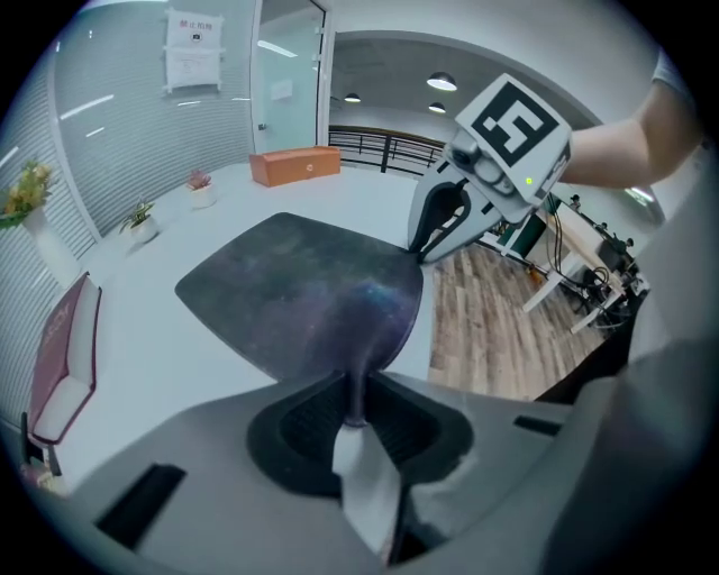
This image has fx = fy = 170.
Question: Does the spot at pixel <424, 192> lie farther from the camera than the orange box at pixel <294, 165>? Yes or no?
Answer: no

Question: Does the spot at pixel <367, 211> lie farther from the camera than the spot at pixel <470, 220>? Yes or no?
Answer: yes

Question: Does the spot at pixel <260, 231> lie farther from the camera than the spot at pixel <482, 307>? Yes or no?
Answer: no

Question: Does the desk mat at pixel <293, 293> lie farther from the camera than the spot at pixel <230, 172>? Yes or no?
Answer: no

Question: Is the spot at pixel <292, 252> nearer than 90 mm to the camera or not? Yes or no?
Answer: no

